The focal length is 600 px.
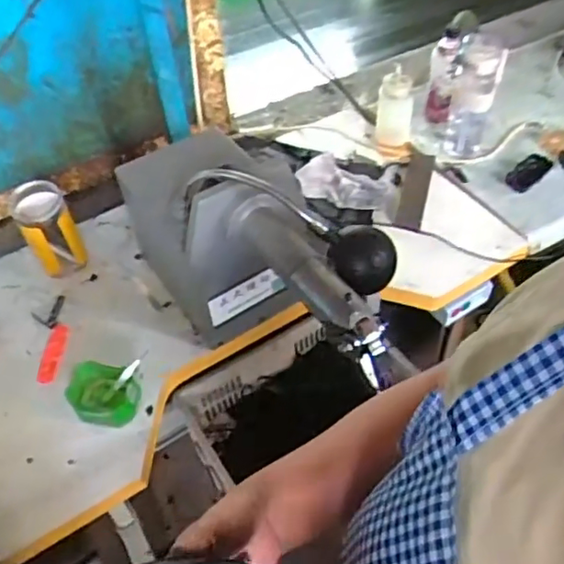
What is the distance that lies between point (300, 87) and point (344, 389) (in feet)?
3.50

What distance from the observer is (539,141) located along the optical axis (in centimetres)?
127.7

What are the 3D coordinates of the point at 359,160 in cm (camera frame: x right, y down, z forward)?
(16.5, -25.9, 127.0)

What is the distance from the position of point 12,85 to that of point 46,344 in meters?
0.53

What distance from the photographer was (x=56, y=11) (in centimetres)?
107.9

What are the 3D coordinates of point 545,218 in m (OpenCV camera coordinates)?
(0.494, -0.120, 1.121)

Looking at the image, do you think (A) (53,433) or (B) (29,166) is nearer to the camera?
(A) (53,433)

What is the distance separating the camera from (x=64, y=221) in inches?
40.38

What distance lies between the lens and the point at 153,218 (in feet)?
3.54

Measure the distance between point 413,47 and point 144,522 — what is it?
151.6cm

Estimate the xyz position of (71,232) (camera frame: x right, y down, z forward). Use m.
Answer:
(-0.373, -0.087, 1.056)

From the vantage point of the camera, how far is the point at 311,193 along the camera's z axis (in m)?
1.15

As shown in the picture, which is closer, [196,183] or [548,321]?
[548,321]

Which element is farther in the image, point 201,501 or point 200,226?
point 201,501

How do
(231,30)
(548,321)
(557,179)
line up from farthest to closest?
(231,30) → (557,179) → (548,321)

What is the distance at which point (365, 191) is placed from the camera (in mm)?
1181

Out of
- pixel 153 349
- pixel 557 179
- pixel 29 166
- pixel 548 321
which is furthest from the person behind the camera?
pixel 29 166

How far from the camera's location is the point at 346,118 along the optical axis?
1.37 metres

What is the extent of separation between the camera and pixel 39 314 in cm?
106.8

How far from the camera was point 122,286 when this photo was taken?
112.0 centimetres

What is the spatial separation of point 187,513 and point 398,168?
1138 millimetres

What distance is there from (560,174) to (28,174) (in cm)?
114.4

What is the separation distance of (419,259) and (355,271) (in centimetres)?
37.1
